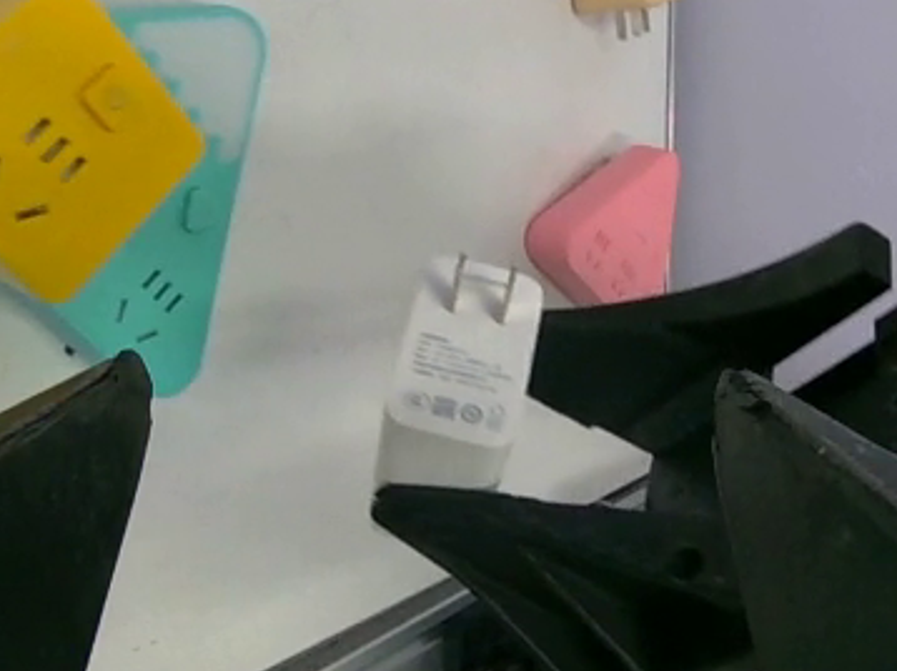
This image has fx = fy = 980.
In the camera image, is the plug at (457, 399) up or down from the yellow cube socket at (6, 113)? -> down
Can you tell me if the plug is right or left of the yellow cube socket in this shot? -> right
Does the gripper undershoot the plug with its fingertips when it advances 2.5 centimeters in its pointing direction? -> yes
